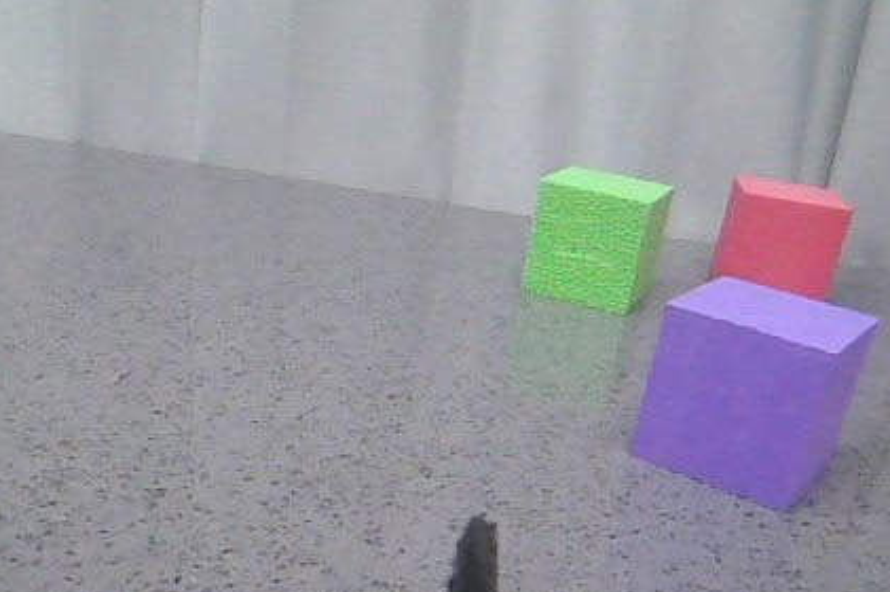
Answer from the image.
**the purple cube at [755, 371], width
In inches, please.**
~2.8 inches

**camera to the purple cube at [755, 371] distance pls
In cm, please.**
~34.8 centimetres

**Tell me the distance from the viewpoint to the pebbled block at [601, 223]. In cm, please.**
~53.5 centimetres

